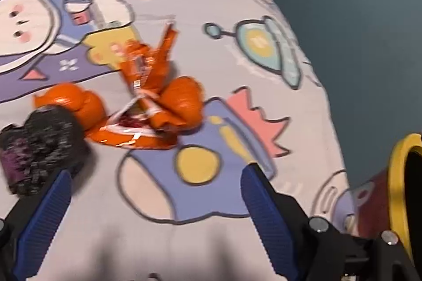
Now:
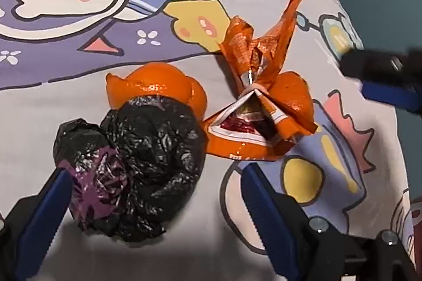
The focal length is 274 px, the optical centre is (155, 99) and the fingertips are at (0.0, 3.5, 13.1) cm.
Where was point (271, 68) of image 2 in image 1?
[152, 76]
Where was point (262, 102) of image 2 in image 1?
[143, 104]
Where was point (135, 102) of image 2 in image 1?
[39, 110]
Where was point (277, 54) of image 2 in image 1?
[158, 66]
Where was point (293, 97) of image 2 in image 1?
[180, 97]
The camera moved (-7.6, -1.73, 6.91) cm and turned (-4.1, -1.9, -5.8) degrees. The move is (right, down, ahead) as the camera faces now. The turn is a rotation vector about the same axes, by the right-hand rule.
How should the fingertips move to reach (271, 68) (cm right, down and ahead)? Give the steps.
Same point in image 1: (152, 76)
Lens distortion: small
With the camera's turn undone = (152, 76) rotated by (4.1, 1.9, 5.8) degrees = (164, 56)
Parallax in x = 164 - 271 = -107 px
Pixels from centre = 164 - 155 = 9 px
Depth = (focal length × move right - pixels from centre × move ahead) / parallax = (274 × (-7.6) - 9 × 6.91) / (-107) = (-2082.4 - 62.19) / (-107) = -2144.59 / (-107) = 20.0 cm
Right of the camera ≈ 9.0 cm
Down from the camera ≈ -2.5 cm
From the fingertips = (right, down, depth) - fingertips = (9.0, -2.5, 20.0) - (0.0, 3.5, 13.1) = (9.0, -6.0, 6.9) cm
Would the fingertips close on that exact spot? no
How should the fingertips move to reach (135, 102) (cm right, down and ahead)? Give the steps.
Same point in image 1: (39, 110)
Lens distortion: too large to triangulate
Depth ≈ 14.2 cm
Right of the camera = (x - centre x) × depth / focal length = (135 - 155) × 14.2 / 274 = -1.0 cm
Down from the camera = (y - centre y) × depth / focal length = (102 - 99) × 14.2 / 274 = 0.2 cm
From the fingertips = (right, down, depth) - fingertips = (-1.0, 0.2, 14.2) - (0.0, 3.5, 13.1) = (-1.0, -3.3, 1.1) cm
Would the fingertips close on that exact spot? no
